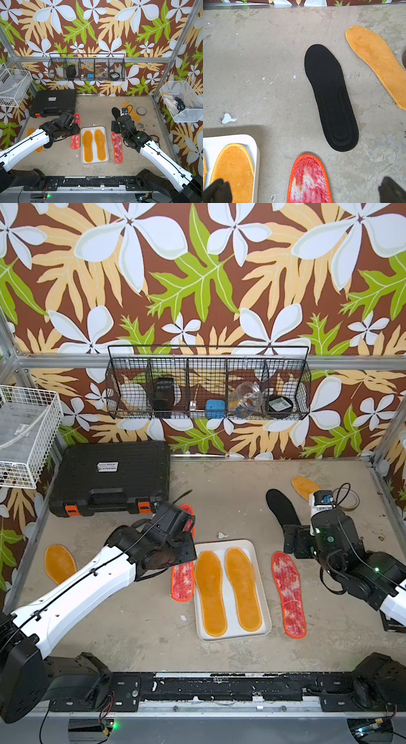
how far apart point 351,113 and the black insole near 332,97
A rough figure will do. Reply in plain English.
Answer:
Approximately 5 cm.
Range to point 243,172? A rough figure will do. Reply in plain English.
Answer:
That's 30 cm.
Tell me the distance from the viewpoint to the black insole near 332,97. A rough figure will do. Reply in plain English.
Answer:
Maybe 35 cm.
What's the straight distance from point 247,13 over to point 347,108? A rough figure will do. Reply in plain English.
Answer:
Somewhere around 39 cm.
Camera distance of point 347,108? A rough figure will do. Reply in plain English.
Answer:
Estimated at 34 cm.
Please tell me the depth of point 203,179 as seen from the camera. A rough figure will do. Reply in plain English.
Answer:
Depth: 29 cm.
